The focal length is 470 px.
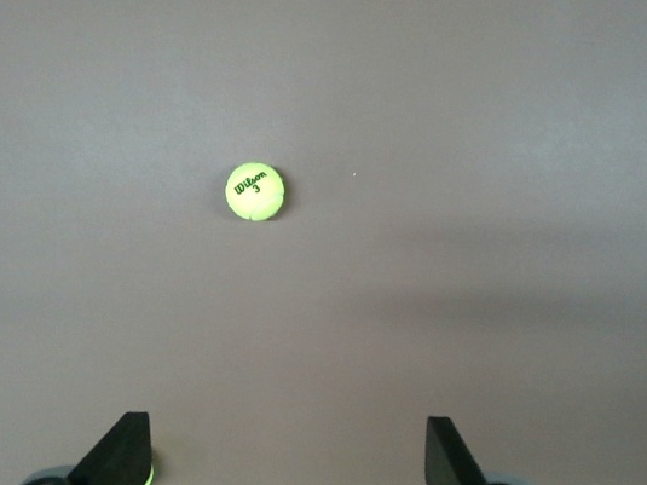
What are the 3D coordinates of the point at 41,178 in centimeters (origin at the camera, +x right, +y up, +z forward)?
(-36.1, 8.2, 59.7)

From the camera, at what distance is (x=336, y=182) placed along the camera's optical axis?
59.5cm

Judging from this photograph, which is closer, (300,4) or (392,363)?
(300,4)

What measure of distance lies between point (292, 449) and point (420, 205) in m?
0.377

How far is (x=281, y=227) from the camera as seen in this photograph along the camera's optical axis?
602mm

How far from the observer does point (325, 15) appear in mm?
572

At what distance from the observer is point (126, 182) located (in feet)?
1.958

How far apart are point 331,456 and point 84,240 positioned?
1.459ft

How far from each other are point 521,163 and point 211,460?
575 mm

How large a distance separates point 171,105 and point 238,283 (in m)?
0.238

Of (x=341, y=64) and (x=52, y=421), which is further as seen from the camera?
(x=52, y=421)

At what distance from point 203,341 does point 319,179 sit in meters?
0.264

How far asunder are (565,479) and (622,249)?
0.328 m

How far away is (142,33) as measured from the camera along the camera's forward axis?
0.575 m

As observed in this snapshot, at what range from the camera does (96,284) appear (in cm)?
61.3

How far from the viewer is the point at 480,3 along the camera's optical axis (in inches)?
22.37

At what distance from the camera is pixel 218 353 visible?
0.623m

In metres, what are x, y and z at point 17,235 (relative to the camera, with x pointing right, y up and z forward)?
(-0.401, 0.009, 0.606)

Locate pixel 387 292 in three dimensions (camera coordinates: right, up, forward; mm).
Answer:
(83, -65, 611)

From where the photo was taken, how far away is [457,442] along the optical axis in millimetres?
129

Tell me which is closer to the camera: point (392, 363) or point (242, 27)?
point (242, 27)
